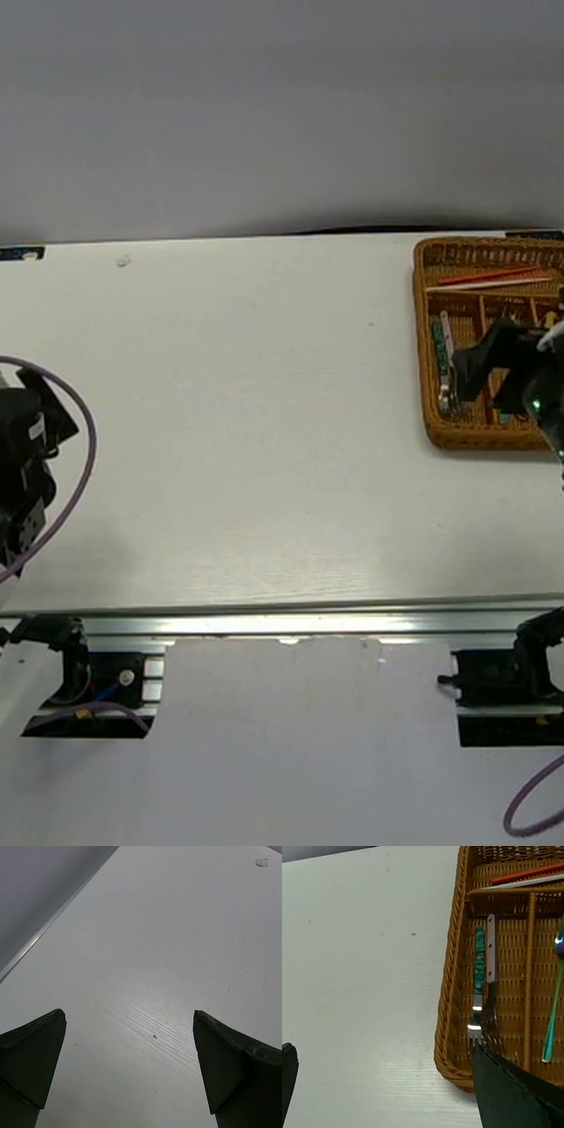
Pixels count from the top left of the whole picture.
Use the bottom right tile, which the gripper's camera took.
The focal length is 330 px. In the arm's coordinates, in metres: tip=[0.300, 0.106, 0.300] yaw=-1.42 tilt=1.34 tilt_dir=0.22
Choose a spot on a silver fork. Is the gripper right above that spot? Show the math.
Silver fork: pixel (491, 969)
Going straight down, the gripper lands at: (456, 1125)
Offset right in the picture: about 0.064 m
Offset up in the picture: about 0.201 m
Picture right, in the arm's axes = (cos(yaw), sin(yaw)) = (cos(-1.42), sin(-1.42)) = (0.150, -0.989)
Picture up, in the arm's axes = (-sin(yaw), cos(yaw)) = (0.989, 0.150)
Move = offset right * picture right + offset up * picture up = 0.064 * (0.150, -0.989) + 0.201 * (0.989, 0.150) = (0.208, -0.033) m
New position = tip + move = (0.300, 0.106) + (0.208, -0.033) = (0.508, 0.073) m
Length of the move = sqrt(0.208^2 + (-0.033)^2) = 0.211 m
Lined up (within 0.02 m)? 0.211 >= 0.02, so no
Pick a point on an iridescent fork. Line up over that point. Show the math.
Iridescent fork: pixel (559, 989)
Going straight down, the gripper lands at: (456, 1125)
Offset right in the picture: about 0.146 m
Offset up in the picture: about 0.165 m
Picture right, in the arm's axes = (cos(yaw), sin(yaw)) = (cos(-1.42), sin(-1.42)) = (0.150, -0.989)
Picture up, in the arm's axes = (-sin(yaw), cos(yaw)) = (0.989, 0.150)
Move = offset right * picture right + offset up * picture up = 0.146 * (0.150, -0.989) + 0.165 * (0.989, 0.150) = (0.185, -0.120) m
New position = tip + move = (0.300, 0.106) + (0.185, -0.120) = (0.485, -0.014) m
Length of the move = sqrt(0.185^2 + (-0.120)^2) = 0.221 m
Lined up before moving (within 0.02 m)? 0.221 >= 0.02, so no
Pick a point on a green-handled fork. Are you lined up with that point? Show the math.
Green-handled fork: pixel (478, 980)
Going straight down, the gripper lands at: (456, 1125)
Offset right in the picture: about 0.045 m
Offset up in the picture: about 0.186 m
Picture right, in the arm's axes = (cos(yaw), sin(yaw)) = (cos(-1.42), sin(-1.42)) = (0.150, -0.989)
Picture up, in the arm's axes = (-sin(yaw), cos(yaw)) = (0.989, 0.150)
Move = offset right * picture right + offset up * picture up = 0.045 * (0.150, -0.989) + 0.186 * (0.989, 0.150) = (0.191, -0.017) m
New position = tip + move = (0.300, 0.106) + (0.191, -0.017) = (0.491, 0.089) m
Length of the move = sqrt(0.191^2 + (-0.017)^2) = 0.192 m
Lined up (within 0.02 m)? 0.192 >= 0.02, so no
